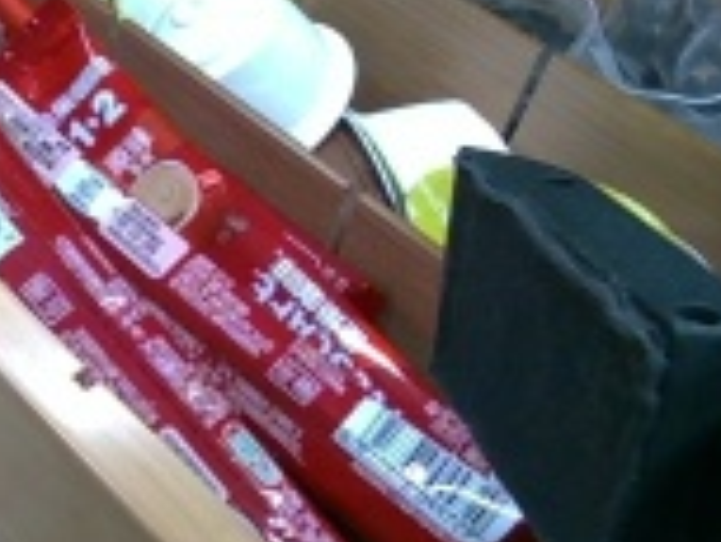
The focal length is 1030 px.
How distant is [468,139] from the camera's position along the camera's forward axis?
245mm

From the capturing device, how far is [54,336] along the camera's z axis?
6.50 inches

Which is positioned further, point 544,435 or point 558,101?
point 558,101

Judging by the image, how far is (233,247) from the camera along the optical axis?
20.4 cm

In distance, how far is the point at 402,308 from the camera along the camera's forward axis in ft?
0.688

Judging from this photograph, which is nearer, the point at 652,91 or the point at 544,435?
the point at 544,435

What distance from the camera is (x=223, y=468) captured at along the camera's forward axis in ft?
0.594

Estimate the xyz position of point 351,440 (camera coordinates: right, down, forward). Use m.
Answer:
(-0.003, 0.031, 0.190)

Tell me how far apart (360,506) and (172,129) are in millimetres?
84

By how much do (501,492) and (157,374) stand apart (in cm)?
6.5

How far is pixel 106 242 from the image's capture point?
0.195 m

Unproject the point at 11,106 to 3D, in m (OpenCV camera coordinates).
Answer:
(-0.071, -0.034, 0.201)

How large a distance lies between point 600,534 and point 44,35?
17.3cm

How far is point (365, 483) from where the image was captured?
18.9cm

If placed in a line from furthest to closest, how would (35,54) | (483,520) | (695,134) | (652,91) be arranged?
1. (652,91)
2. (695,134)
3. (35,54)
4. (483,520)

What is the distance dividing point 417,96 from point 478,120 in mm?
29

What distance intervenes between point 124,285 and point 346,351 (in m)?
0.045

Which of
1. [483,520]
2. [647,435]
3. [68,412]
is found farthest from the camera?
[483,520]

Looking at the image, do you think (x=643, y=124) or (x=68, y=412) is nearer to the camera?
(x=68, y=412)

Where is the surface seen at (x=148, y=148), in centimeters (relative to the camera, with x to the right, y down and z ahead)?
(-4.3, -2.5, 20.6)

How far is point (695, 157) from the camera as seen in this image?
239 millimetres

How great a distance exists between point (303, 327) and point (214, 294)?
0.063ft

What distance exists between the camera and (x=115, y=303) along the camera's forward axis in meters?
0.187
